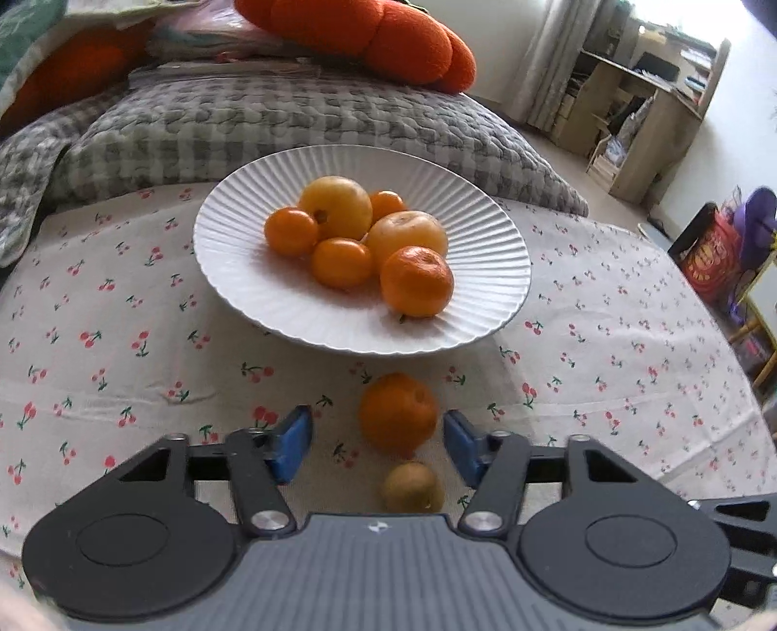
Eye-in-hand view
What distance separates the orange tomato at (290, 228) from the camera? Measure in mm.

200 mm.

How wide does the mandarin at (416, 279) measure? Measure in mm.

38 mm.

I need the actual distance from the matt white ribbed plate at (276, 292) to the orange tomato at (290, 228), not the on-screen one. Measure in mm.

40 mm.

